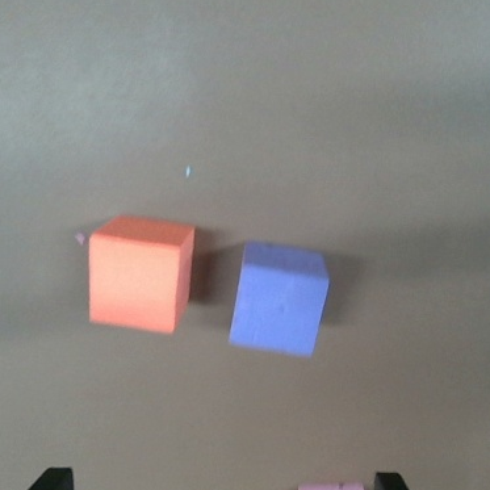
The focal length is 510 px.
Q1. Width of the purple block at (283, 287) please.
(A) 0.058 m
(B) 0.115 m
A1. A

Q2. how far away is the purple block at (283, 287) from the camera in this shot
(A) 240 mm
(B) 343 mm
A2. B

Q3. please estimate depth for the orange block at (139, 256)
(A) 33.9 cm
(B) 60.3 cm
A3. A

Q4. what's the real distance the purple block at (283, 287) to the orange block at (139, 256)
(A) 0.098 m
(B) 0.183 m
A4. A

